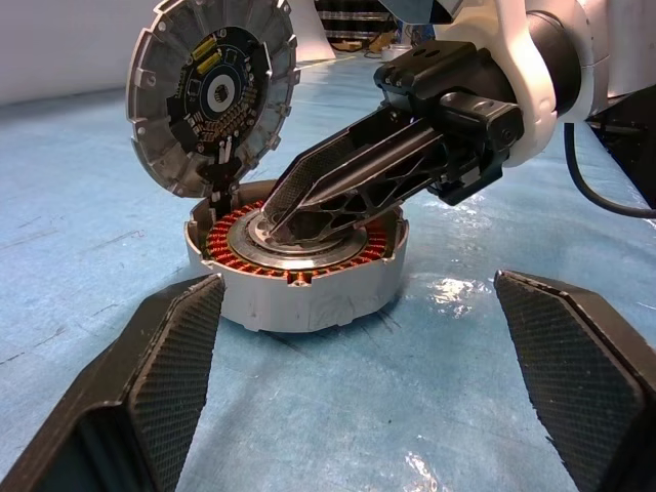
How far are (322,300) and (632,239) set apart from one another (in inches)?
8.11

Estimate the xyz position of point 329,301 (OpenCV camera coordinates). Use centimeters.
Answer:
(0.0, 1.7, 14.2)

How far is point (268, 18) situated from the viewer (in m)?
0.15

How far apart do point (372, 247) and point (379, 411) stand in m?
0.06

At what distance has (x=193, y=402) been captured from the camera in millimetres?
81

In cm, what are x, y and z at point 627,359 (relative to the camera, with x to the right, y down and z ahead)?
(4.7, 1.6, 6.2)

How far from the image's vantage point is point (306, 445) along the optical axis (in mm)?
114

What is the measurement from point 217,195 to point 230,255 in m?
0.04

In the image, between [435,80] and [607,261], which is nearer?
[435,80]

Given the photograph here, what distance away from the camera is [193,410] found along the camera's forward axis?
0.268ft

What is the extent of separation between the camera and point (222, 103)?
0.16m

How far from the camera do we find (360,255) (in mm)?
154

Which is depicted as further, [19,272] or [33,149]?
[33,149]

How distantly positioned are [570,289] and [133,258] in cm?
19.0

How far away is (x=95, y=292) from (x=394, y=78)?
15.5cm

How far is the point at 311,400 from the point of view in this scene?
12.8cm

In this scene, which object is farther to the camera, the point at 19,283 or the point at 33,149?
the point at 33,149

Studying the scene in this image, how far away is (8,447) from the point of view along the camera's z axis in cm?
11.0

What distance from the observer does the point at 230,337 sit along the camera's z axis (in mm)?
154

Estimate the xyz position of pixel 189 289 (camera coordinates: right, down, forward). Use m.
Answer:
(-0.029, 0.008, 0.084)

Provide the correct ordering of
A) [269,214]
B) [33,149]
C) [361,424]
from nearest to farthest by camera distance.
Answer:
[361,424], [269,214], [33,149]

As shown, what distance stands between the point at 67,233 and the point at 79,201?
0.157 ft

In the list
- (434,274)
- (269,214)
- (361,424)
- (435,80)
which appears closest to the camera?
(361,424)
